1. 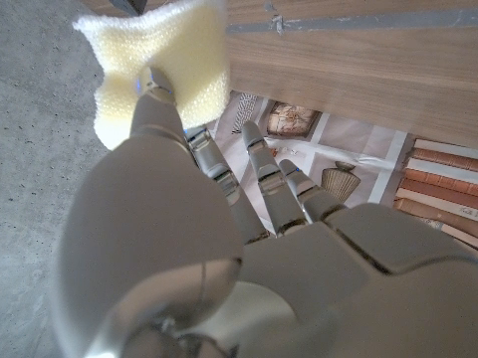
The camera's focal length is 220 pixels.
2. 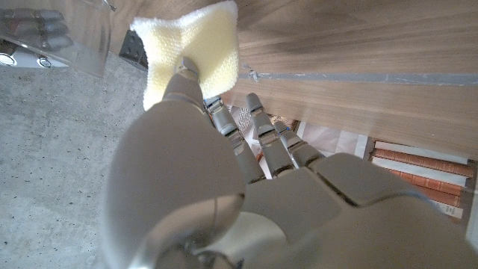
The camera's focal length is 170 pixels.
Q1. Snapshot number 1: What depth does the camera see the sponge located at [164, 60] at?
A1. 0.119 metres

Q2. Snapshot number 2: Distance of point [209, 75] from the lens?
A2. 0.132 metres

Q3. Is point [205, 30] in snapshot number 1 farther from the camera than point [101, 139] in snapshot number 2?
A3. no

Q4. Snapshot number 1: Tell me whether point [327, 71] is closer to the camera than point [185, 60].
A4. no

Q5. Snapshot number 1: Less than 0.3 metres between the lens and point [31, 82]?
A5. no

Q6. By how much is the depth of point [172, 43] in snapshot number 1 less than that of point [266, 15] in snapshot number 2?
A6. 0.039 metres

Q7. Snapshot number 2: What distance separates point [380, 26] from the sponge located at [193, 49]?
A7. 0.139 metres

